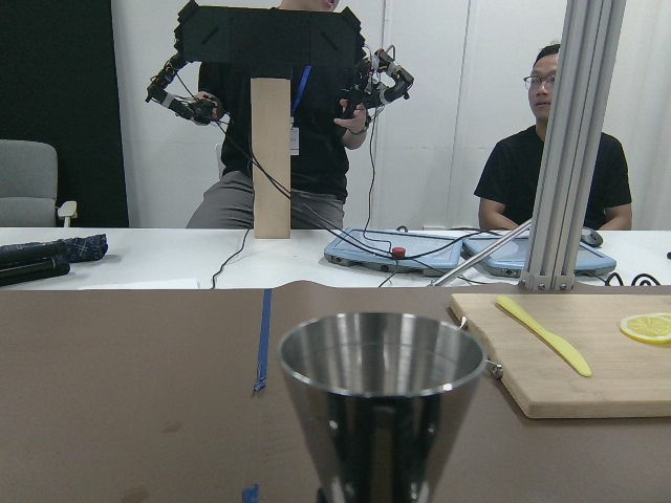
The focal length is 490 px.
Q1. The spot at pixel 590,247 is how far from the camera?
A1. 1.172 meters.

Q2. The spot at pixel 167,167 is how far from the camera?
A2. 2.427 meters.

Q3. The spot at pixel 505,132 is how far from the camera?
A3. 2.581 meters.

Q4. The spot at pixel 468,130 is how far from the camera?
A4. 2.562 meters.

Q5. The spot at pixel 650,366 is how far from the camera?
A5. 0.475 meters.

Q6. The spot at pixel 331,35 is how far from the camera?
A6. 1.132 meters.

